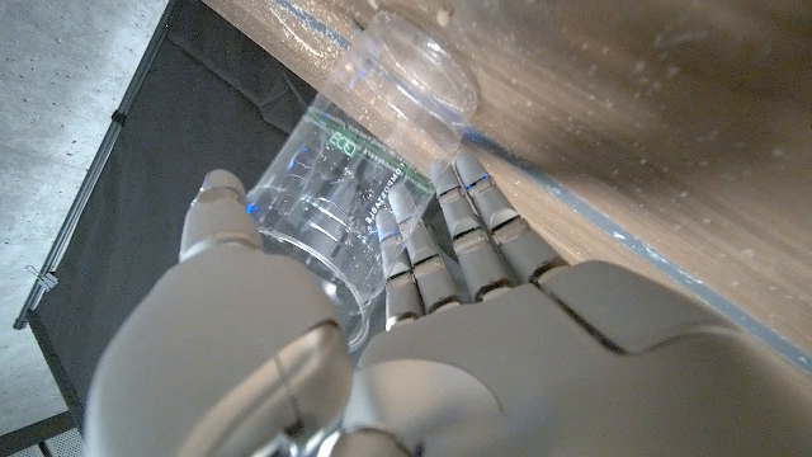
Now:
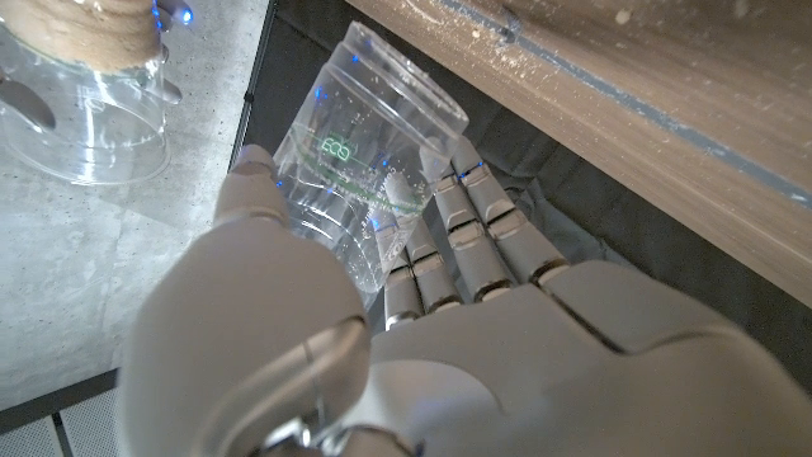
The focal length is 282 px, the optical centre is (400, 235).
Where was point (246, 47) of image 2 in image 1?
[124, 63]
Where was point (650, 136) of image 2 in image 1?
[505, 178]
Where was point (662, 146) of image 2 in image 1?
[516, 188]
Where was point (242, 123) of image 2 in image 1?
[105, 146]
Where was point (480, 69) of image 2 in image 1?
[369, 112]
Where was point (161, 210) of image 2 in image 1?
out of view
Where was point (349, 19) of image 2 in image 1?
[251, 55]
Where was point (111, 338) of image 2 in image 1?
out of view
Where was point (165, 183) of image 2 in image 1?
out of view
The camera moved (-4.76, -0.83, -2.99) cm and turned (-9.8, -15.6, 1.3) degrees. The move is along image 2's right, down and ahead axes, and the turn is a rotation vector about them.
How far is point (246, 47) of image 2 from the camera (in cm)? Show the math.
Match in image 1: (124, 63)
Lens distortion: small, but non-square pixels can throw off triangulation
Depth ≈ 80.0 cm
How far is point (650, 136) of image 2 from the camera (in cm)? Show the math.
Match in image 1: (505, 178)
Lens distortion: small
With the camera's turn undone = (505, 178) rotated by (9.8, 15.6, -1.3) degrees = (613, 107)
Shift in x = 613 − 650 = -37 px
Pixels from centre = 613 − 400 = 213 px
Depth = (focal length × move right − pixels from centre × move ahead) / shift = (282 × (-4.76) − 213 × (-2.99)) / (-37) = (-1342.32 − (-636.87)) / (-37) = -705.45 / (-37) = 19.1 cm
